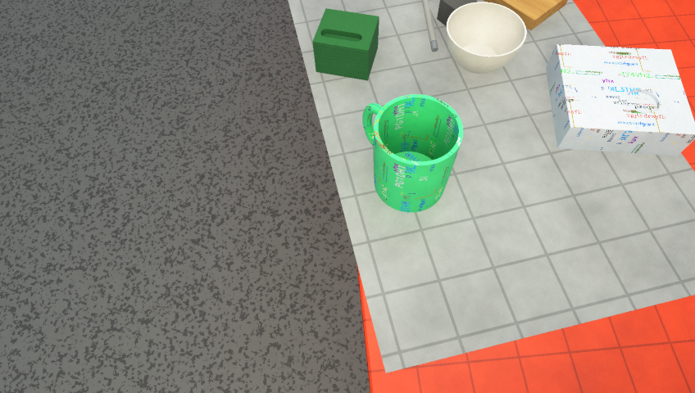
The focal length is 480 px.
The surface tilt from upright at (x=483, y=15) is 15°.
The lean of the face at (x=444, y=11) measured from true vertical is 0°.
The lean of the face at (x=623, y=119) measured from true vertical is 90°.
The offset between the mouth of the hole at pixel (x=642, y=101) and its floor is 0.4 cm.
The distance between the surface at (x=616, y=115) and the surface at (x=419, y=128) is 21.3 cm.
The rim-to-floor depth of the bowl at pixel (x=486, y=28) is 4.7 cm.
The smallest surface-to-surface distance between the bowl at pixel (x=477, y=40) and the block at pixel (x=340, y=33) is 8.1 cm.
